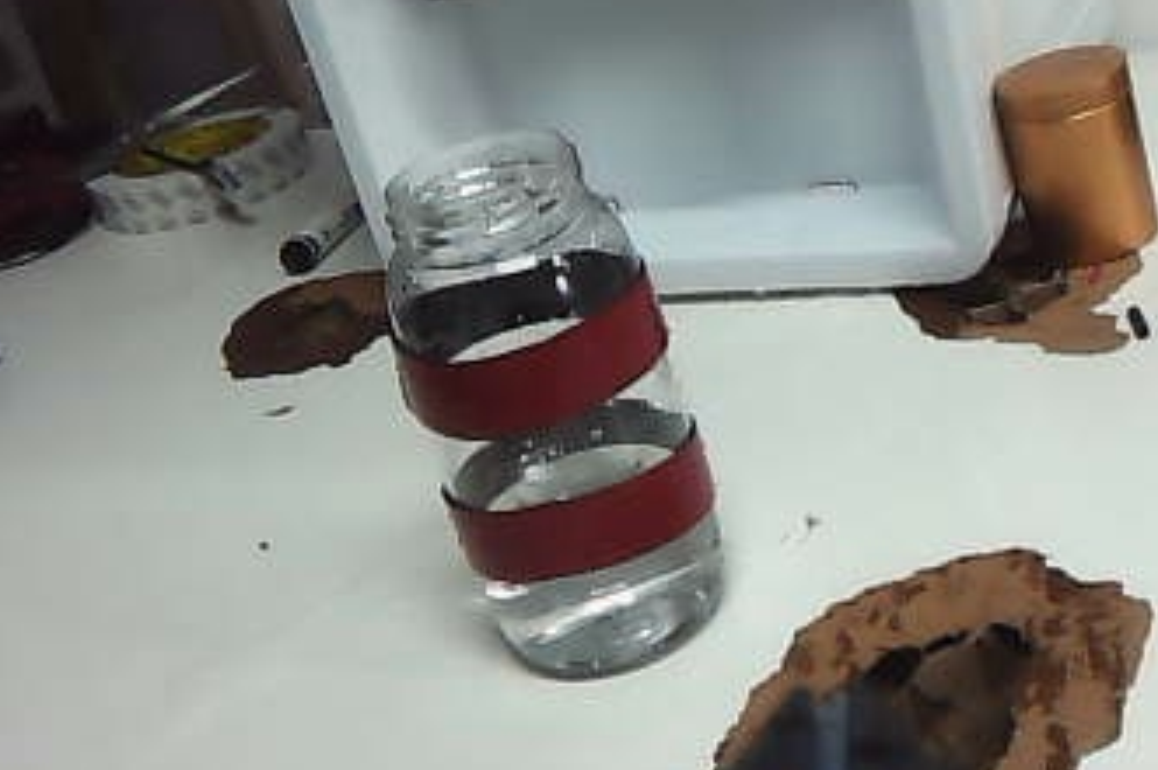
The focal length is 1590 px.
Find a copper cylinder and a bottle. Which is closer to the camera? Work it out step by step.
Copper cylinder: at (1065, 103), depth ~ 53.1 cm
Bottle: at (526, 323), depth ~ 36.0 cm
Comparison: 36.0 < 53.1
Answer: bottle
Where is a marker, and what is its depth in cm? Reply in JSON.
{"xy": [316, 243], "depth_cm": 72.5}
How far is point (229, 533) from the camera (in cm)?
50.9
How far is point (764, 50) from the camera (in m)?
0.582
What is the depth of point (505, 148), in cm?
38.0
